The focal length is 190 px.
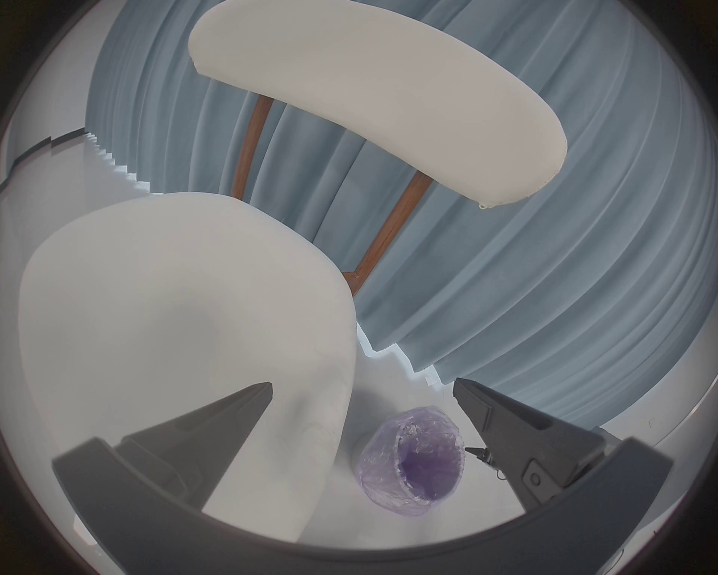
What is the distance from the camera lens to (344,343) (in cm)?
20.3

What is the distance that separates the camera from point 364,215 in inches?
19.91

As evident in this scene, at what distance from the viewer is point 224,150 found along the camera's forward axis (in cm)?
46.5

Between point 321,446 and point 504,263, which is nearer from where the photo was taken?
point 321,446

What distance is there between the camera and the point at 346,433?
50.8cm

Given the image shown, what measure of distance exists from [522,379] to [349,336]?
39.77 inches

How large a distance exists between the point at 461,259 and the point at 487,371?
0.611m

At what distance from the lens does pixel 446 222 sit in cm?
49.3

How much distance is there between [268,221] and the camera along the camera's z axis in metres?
0.276

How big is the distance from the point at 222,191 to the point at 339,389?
0.674m

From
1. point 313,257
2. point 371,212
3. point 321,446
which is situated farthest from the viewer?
point 371,212

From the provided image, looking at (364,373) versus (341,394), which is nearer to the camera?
(341,394)

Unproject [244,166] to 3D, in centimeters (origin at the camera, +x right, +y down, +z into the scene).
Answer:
(-21.5, -22.8, 29.5)

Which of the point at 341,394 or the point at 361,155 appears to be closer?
the point at 341,394

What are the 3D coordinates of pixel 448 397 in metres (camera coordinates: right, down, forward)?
(0.435, 0.532, 0.817)

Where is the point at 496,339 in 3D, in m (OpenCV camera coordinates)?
(0.506, 0.191, 0.613)

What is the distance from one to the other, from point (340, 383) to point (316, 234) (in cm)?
42.1

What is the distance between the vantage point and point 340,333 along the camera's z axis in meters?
0.210

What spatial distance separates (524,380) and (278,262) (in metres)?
1.123

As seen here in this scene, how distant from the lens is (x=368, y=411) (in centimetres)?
58.9

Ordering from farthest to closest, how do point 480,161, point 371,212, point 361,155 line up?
point 371,212, point 361,155, point 480,161

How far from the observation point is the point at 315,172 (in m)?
0.463

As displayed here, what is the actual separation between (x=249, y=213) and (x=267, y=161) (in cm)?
27.6
